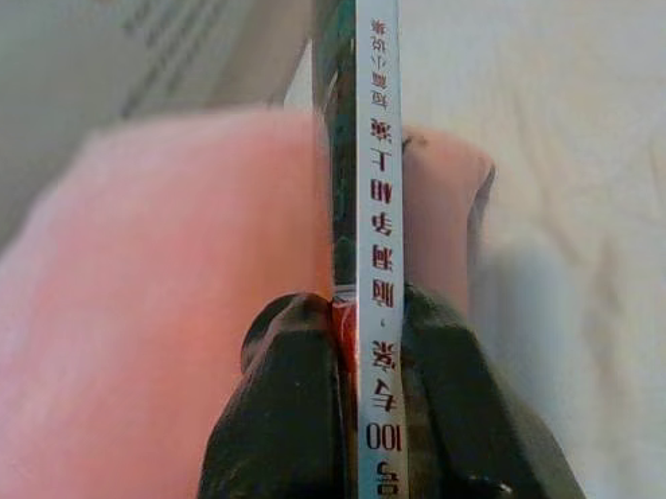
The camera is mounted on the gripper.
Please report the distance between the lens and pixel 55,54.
It's 16.7 in away.
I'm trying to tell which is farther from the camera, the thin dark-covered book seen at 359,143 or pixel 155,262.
The more distant is pixel 155,262.
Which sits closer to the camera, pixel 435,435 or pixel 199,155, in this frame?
Pixel 435,435 is nearer the lens.
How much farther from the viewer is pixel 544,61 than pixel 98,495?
Pixel 544,61 sits 10.2 in further back.
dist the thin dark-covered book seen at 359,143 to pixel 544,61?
14.9 in
